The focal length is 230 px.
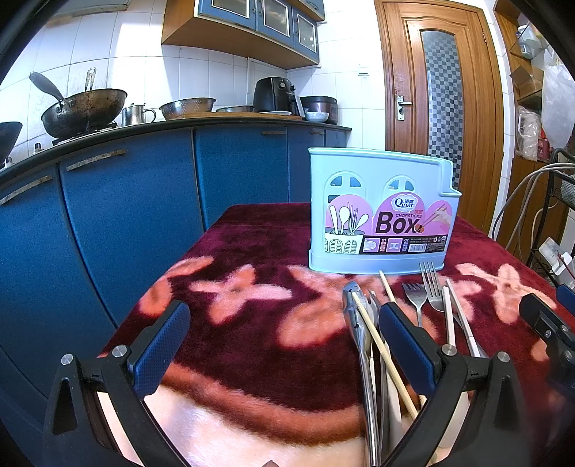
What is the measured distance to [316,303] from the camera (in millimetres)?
205

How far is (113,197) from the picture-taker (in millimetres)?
406

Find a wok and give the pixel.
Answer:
[83,112]

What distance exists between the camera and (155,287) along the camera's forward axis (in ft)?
0.712

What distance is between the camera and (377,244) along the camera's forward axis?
24.1 cm

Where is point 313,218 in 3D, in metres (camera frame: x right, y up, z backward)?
(0.029, 0.016, -0.250)

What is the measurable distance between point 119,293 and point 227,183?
474 millimetres

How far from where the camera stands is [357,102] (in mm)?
1373

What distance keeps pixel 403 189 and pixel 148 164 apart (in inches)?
21.56

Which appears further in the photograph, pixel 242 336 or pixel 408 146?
pixel 408 146

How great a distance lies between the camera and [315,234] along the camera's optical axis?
10.05 inches

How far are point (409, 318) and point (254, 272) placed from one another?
0.176m

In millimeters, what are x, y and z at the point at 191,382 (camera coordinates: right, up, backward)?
(-66, -103, -120)

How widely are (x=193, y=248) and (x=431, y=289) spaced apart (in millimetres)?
324

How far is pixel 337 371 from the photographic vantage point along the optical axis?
0.133 meters

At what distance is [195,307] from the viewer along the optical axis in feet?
0.629

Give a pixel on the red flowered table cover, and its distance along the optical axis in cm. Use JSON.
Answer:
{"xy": [251, 324], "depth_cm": 17.8}

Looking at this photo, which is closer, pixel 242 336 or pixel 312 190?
pixel 242 336
